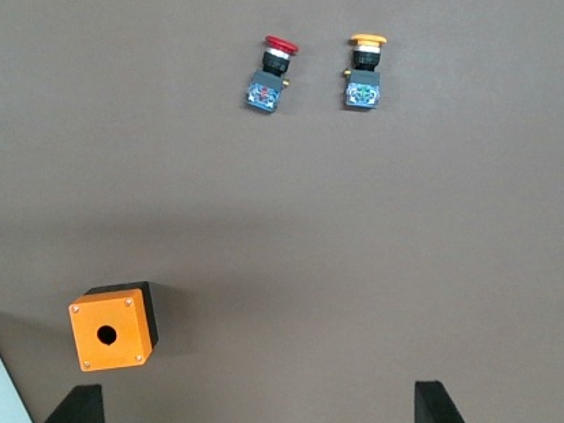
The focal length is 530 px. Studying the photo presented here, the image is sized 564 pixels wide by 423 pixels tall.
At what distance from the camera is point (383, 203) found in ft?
2.008

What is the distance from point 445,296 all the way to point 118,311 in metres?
0.376

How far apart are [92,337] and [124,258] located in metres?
0.097

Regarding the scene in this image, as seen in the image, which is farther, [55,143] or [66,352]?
[66,352]

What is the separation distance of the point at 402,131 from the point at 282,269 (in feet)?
0.697

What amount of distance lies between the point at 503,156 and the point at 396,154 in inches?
4.84

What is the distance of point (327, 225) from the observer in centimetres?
61.8

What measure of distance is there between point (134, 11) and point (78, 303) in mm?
327

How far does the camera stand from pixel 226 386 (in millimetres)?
654

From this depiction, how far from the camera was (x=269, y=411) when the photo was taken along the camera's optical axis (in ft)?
2.160

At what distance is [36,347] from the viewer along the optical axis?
2.133ft

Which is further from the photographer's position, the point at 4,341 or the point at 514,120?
the point at 4,341

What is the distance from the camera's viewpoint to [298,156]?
0.606 m

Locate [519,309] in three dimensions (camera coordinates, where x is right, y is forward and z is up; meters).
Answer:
(0.286, 0.629, -0.117)

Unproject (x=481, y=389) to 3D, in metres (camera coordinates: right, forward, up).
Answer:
(0.246, 0.647, -0.219)

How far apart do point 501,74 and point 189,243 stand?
16.03 inches

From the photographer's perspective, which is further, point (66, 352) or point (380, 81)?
point (66, 352)

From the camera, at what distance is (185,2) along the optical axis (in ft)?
1.905

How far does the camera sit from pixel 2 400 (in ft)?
2.053

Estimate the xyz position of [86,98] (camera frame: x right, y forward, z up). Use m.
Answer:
(-0.221, 0.601, 0.128)

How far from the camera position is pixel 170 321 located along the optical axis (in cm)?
64.2
